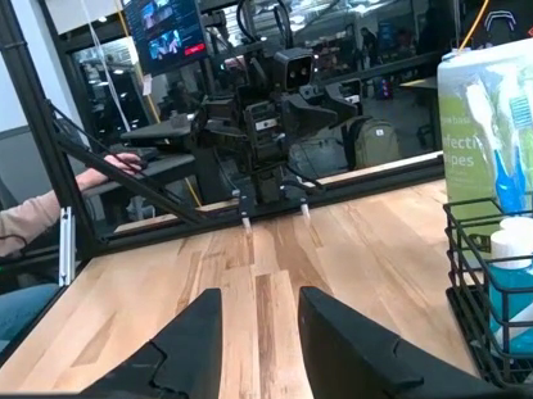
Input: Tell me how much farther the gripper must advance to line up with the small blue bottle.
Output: Roughly 15.1 centimeters.
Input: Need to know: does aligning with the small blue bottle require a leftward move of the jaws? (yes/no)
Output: no
